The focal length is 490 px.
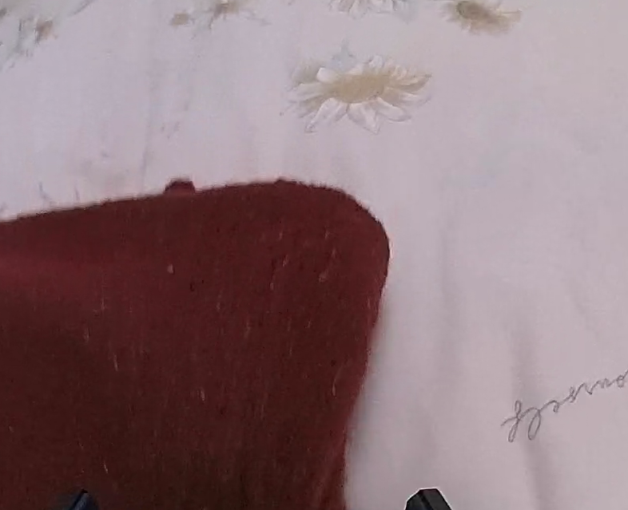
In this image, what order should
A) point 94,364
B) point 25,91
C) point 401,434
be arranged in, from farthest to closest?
point 25,91, point 401,434, point 94,364

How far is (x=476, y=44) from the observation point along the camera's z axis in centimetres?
30.5

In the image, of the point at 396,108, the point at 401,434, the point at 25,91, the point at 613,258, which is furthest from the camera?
the point at 25,91

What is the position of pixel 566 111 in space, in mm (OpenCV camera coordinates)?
(152, -94, 263)

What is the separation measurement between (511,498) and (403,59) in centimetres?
26.3

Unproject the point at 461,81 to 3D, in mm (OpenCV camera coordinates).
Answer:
(92, -112, 287)

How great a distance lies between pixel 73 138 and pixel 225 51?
0.131m

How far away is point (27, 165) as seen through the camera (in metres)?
0.333

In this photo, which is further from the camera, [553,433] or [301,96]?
[301,96]

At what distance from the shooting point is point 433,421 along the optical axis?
19.0 cm

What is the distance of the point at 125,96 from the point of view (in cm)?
34.8

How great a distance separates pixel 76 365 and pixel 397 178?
0.179 meters

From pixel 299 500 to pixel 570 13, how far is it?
0.390 meters

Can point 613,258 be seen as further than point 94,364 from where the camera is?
Yes

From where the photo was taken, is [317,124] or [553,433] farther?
[317,124]

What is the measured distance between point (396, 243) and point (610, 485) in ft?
0.484

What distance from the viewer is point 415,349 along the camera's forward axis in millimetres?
207

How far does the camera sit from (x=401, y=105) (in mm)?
283

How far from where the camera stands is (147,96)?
0.339 meters

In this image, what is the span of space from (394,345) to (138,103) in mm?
258

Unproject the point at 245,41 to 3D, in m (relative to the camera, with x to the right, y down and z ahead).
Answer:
(-0.047, -0.165, 0.351)

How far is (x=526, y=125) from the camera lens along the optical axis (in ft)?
0.857

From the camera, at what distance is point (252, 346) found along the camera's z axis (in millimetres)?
148
